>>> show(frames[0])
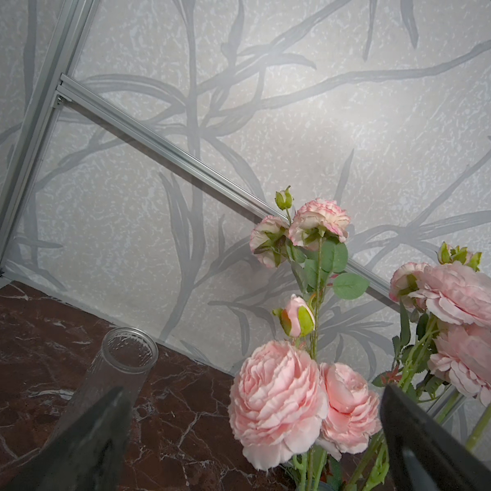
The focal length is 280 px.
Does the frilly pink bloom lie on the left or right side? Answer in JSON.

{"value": "right"}

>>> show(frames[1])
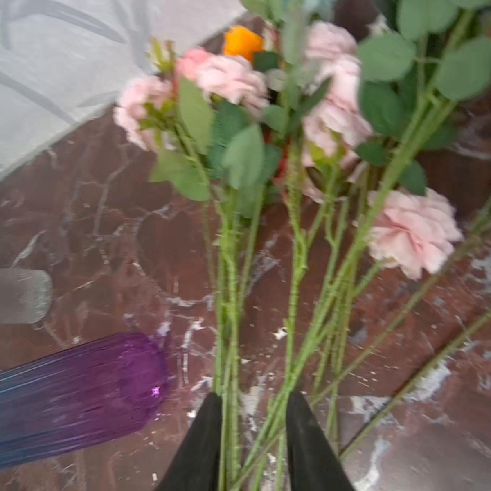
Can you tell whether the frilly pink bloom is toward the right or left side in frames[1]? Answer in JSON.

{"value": "right"}

